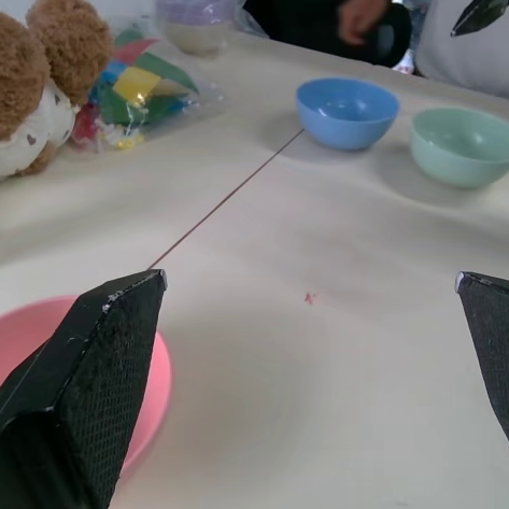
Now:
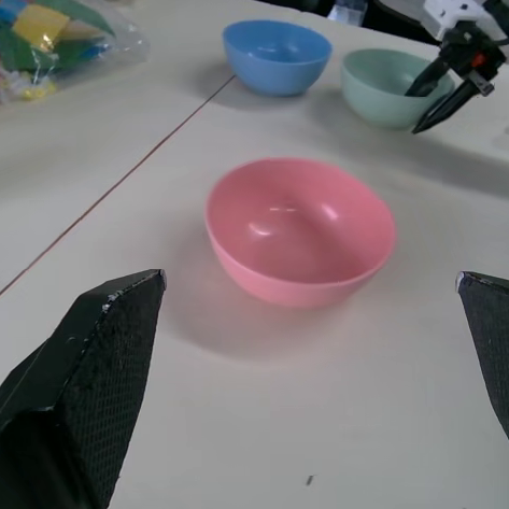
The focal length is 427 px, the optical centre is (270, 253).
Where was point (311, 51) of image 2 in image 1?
[379, 109]
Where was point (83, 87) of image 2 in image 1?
[167, 139]
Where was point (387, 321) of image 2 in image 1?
[438, 386]
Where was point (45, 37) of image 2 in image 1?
[139, 95]
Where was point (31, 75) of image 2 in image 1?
[125, 128]
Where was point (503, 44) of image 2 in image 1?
moved
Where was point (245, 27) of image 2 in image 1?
[317, 85]
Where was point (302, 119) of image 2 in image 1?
[367, 174]
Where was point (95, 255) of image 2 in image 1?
[166, 297]
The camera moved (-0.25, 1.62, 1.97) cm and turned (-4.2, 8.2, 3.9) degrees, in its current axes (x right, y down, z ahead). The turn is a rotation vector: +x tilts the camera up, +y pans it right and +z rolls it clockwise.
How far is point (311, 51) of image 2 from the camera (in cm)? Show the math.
Match in image 1: (379, 109)
Lens distortion: small
Corrected for the turn = (379, 109) rotated by (4.2, -8.2, -3.9) degrees = (307, 72)
Disparity in y = 72 − 51 = 21 px
Pixels from centre = 72 − 253 = -181 px
Depth = (focal length × move down − pixels from centre × move ahead) ÷ disparity = (427 × 1.62 − (-181) × 1.97) ÷ 21 = (691.74 − (-356.57)) ÷ 21 = 1048.31 ÷ 21 = 49.9 cm
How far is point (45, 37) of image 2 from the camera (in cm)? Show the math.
Match in image 1: (139, 95)
Lens distortion: too large to triangulate
Depth by eye ≈ 42.1 cm
